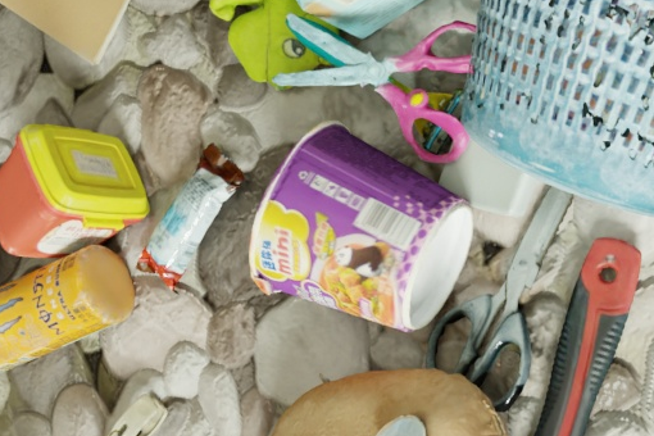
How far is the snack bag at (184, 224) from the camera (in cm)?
80.4
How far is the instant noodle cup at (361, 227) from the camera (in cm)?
69.3
